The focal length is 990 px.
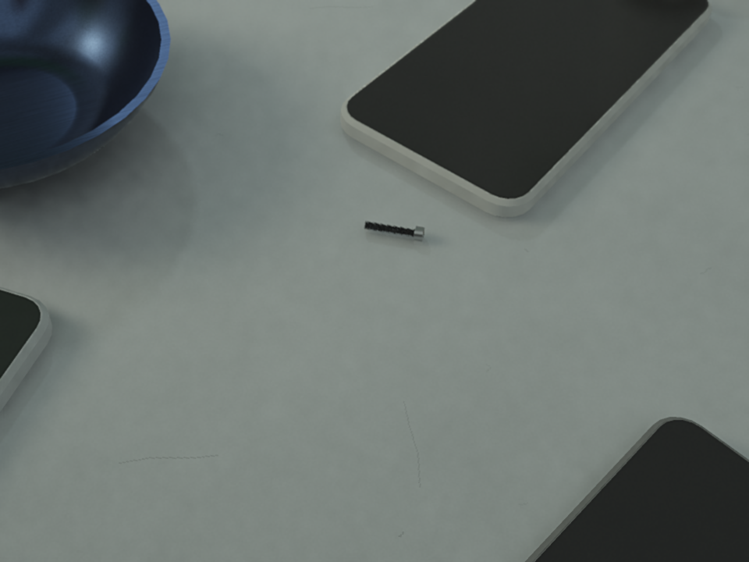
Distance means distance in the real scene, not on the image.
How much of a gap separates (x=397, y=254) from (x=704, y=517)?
0.395 ft

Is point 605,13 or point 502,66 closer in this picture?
point 502,66

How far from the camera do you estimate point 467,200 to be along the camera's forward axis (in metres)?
0.329

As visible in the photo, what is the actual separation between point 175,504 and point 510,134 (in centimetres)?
17.1

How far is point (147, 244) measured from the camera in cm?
31.1

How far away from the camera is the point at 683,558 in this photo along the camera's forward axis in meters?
0.243

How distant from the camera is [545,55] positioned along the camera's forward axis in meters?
0.374

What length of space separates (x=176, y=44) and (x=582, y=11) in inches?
6.29

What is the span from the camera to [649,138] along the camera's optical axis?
0.359m

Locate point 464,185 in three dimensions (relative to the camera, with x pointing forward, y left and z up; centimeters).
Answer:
(32.7, -3.0, 3.1)

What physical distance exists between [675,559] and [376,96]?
0.615 feet

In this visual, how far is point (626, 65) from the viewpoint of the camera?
1.223 ft

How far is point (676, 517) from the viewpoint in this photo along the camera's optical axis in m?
0.251

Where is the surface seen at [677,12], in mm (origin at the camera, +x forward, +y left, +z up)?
(398, -122, 108)

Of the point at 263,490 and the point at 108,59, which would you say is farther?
the point at 108,59

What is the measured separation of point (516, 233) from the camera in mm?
324

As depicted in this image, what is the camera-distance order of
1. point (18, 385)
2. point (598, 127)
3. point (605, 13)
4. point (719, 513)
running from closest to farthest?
point (719, 513)
point (18, 385)
point (598, 127)
point (605, 13)
